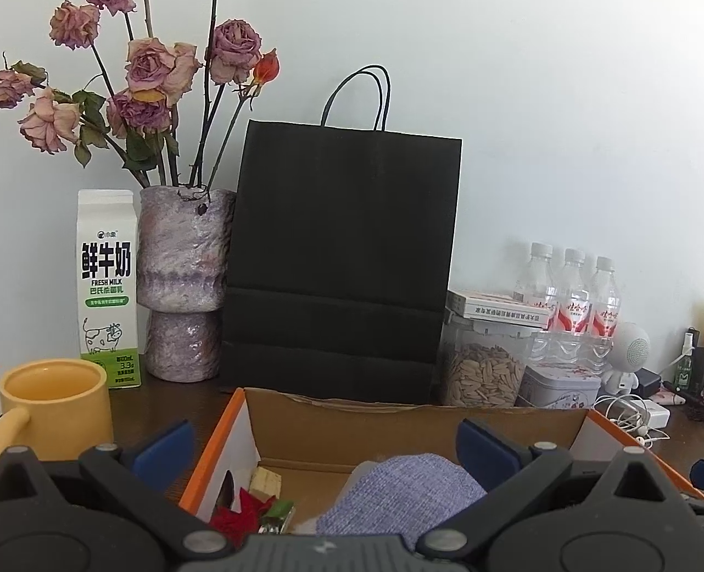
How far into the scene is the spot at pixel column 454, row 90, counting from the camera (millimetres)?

546 millimetres

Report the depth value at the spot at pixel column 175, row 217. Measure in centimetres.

43.1 centimetres

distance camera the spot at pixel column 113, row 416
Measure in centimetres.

35.8 centimetres

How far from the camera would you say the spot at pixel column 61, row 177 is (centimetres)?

53.4 centimetres

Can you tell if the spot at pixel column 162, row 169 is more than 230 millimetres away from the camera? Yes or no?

yes

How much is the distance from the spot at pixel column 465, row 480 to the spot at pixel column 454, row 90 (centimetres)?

52.7 centimetres

